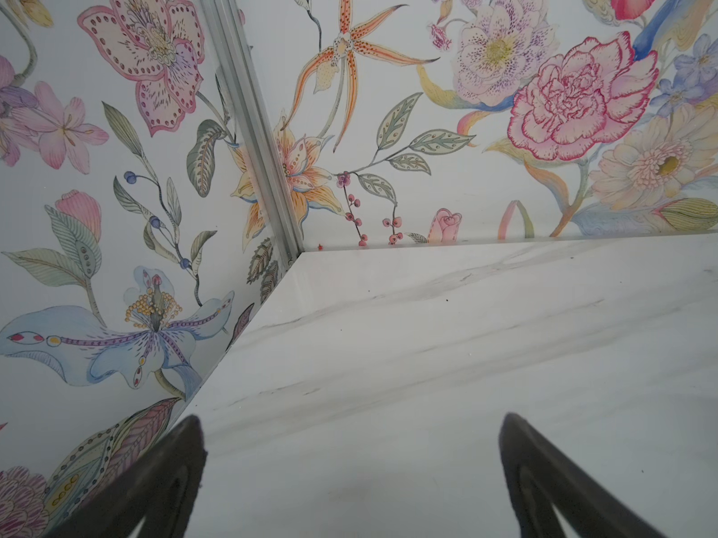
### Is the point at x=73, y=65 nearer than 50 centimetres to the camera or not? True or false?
True

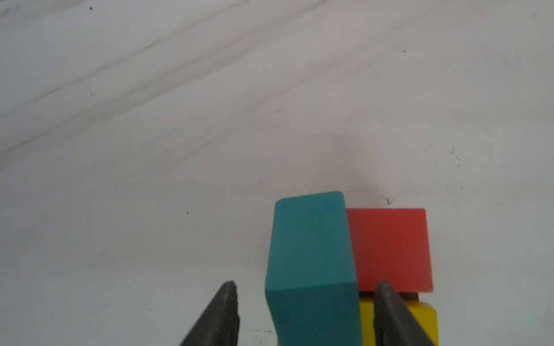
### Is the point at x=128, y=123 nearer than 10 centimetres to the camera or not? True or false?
False

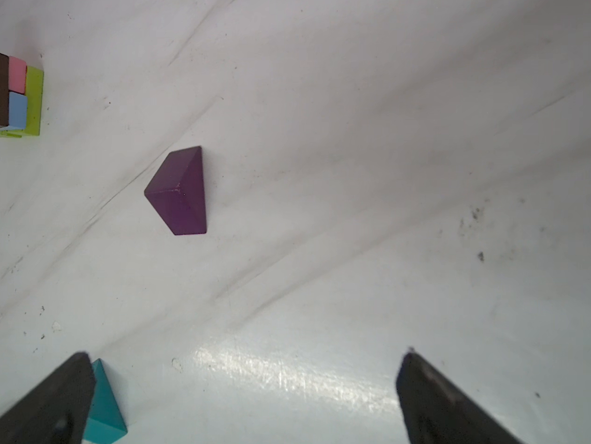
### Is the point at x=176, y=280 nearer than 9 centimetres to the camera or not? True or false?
False

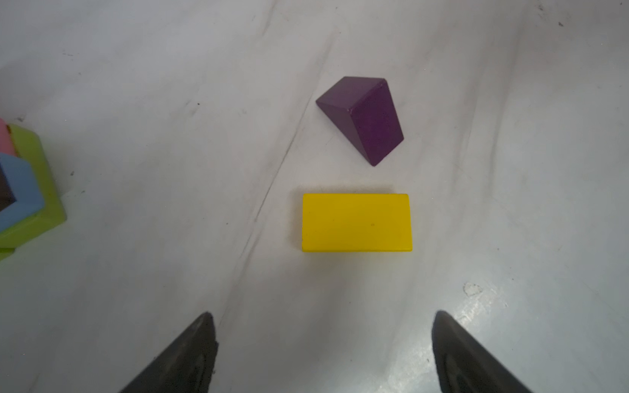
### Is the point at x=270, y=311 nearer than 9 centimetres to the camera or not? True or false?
False

